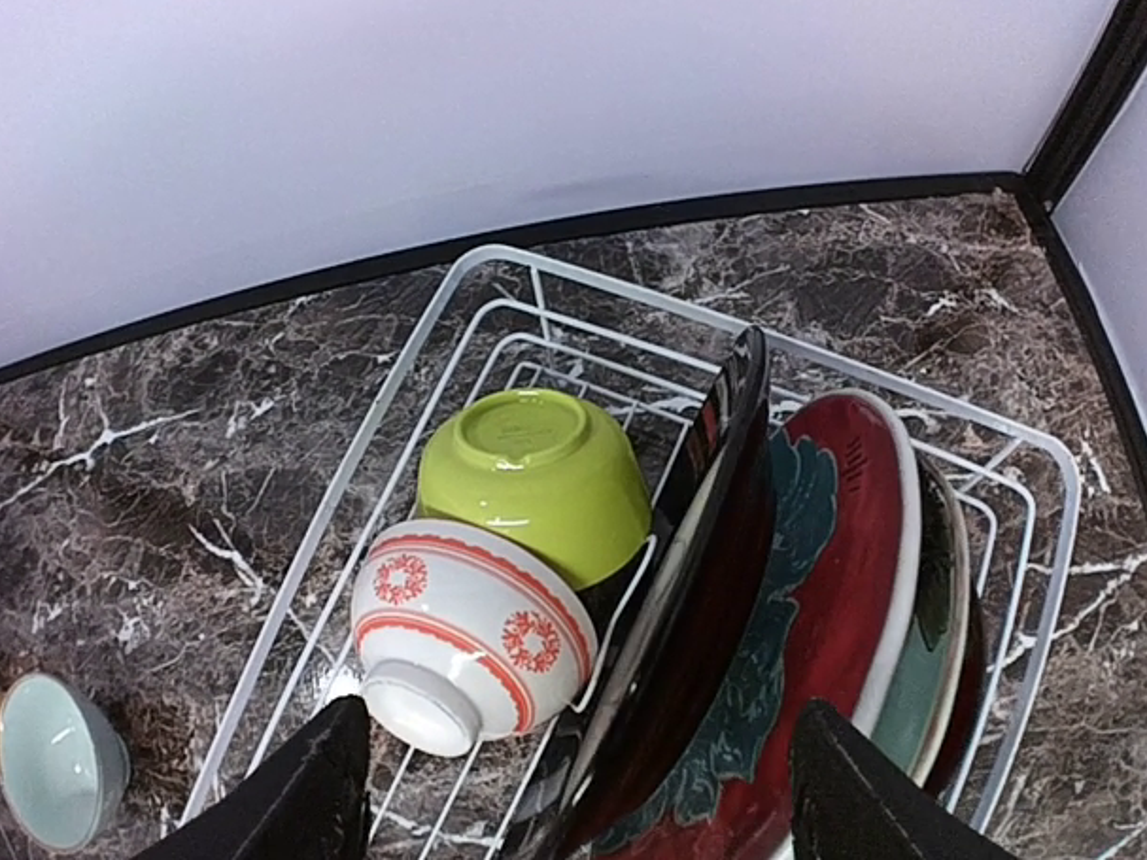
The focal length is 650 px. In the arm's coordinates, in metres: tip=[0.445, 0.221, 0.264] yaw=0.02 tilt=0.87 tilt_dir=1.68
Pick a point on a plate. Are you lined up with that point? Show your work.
Plate: pixel (921, 698)
Going straight down, the gripper lands at: (596, 725)
Error right in the image ~ 0.079 m
Error up in the image ~ -0.002 m
Image right, in the arm's axes = (cos(yaw), sin(yaw)) = (cos(0.02), sin(0.02)) = (1.000, 0.020)
Image up, in the arm's axes = (-sin(yaw), cos(yaw)) = (-0.020, 1.000)
Move = error right * image right + error up * image up = 0.079 * (1.000, 0.020) + (-0.002) * (-0.020, 1.000) = (0.079, 0.000) m
Goal = tip + move = (0.445, 0.221) + (0.079, 0.000) = (0.524, 0.221) m
Distance to move = sqrt(0.079**2 + 0.000**2) = 0.079 m
Lined up (within 0.02 m)? 0.079 >= 0.02, so no
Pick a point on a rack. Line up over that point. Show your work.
Rack: pixel (437, 804)
Going straight down, the gripper lands at: (596, 725)
Error right in the image ~ -0.108 m
Error up in the image ~ -0.065 m
Image right, in the arm's axes = (cos(yaw), sin(yaw)) = (cos(0.02), sin(0.02)) = (1.000, 0.020)
Image up, in the arm's axes = (-sin(yaw), cos(yaw)) = (-0.020, 1.000)
Move = error right * image right + error up * image up = -0.108 * (1.000, 0.020) + (-0.065) * (-0.020, 1.000) = (-0.107, -0.067) m
Goal = tip + move = (0.445, 0.221) + (-0.107, -0.067) = (0.338, 0.154) m
Distance to move = sqrt((-0.107)**2 + (-0.067)**2) = 0.126 m
Lined up to begin with (within 0.02 m)? 0.126 >= 0.02, so no
